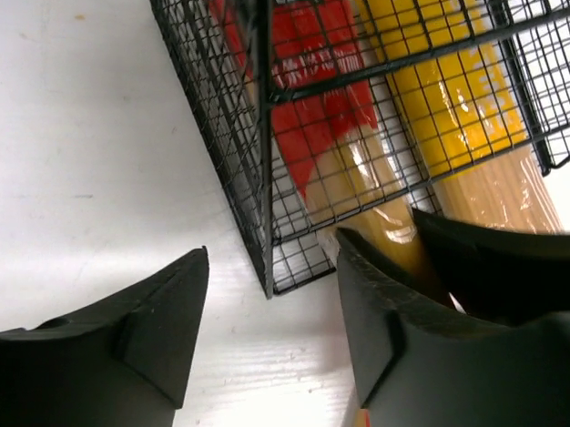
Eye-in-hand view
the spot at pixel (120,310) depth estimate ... 8.4 centimetres
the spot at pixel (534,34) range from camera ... 29.2 centimetres
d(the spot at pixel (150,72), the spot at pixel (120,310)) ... 18.5 centimetres
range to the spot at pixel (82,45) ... 21.5 centimetres
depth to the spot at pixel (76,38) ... 21.4 centimetres
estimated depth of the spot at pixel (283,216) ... 24.1 centimetres
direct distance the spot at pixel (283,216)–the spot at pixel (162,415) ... 15.7 centimetres
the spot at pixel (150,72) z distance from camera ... 22.4 centimetres
